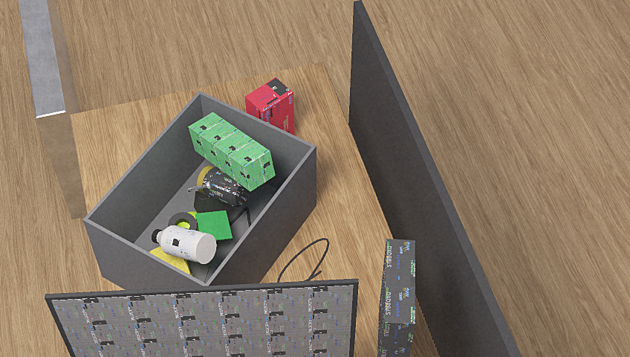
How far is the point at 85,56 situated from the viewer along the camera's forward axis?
3.755 meters

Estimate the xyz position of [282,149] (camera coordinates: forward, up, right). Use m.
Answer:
(2.119, 0.062, -0.070)

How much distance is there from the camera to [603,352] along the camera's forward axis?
300.9 cm

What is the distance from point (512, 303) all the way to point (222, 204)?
1.333m

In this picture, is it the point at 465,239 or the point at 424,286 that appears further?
the point at 424,286

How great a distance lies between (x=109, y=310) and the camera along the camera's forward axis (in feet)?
5.432

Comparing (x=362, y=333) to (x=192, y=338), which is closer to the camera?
(x=192, y=338)

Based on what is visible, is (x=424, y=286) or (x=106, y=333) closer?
(x=106, y=333)

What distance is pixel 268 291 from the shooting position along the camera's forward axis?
5.367 feet

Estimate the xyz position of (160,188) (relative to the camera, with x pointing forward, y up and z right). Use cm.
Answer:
(216.3, -2.2, -34.3)

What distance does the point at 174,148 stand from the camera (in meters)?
2.140

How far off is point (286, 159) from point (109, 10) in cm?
202.2

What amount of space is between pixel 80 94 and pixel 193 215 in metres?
1.691

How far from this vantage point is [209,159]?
2.097 metres

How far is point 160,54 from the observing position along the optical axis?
12.341 ft

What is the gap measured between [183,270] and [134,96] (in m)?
1.705

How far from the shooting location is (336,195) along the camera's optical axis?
2245 mm
